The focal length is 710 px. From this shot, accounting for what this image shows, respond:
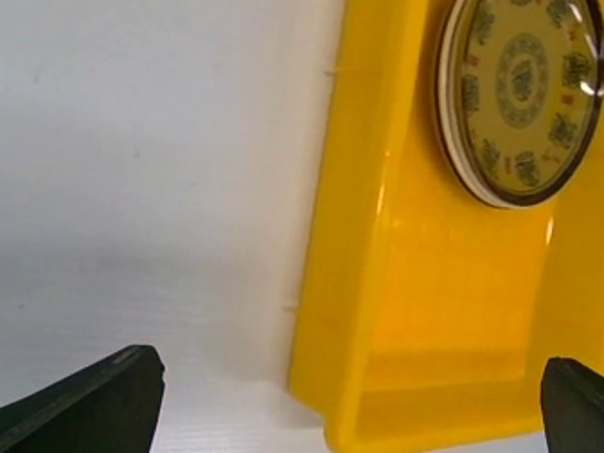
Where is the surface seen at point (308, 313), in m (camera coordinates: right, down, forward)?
(0.004, 0.045, 0.363)

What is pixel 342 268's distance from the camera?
336 mm

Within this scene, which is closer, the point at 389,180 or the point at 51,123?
the point at 51,123

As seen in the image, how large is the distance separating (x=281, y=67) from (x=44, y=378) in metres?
0.177

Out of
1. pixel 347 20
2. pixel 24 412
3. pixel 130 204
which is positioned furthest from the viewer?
pixel 347 20

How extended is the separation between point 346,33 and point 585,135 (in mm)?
193

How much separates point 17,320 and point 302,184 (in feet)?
0.490

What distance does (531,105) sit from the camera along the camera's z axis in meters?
0.433

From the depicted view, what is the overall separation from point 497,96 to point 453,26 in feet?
0.179

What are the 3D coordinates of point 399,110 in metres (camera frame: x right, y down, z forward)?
(0.044, -0.051, 0.317)

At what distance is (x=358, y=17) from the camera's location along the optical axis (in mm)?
355

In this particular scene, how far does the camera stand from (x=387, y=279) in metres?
0.409

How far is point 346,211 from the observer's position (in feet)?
1.121

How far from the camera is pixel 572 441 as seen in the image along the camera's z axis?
0.118 m

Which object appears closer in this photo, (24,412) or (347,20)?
(24,412)

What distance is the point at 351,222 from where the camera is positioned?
335 mm

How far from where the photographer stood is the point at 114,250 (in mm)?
310

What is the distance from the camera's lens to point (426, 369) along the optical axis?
44.0 cm

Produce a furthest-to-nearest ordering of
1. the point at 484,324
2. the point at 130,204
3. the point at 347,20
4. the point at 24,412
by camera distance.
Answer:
the point at 484,324 → the point at 347,20 → the point at 130,204 → the point at 24,412

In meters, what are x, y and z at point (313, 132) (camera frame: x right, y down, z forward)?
(0.007, -0.048, 0.367)

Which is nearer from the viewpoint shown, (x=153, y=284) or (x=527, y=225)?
(x=153, y=284)

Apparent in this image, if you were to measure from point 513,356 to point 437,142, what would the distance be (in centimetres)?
17.8

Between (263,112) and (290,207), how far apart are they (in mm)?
49
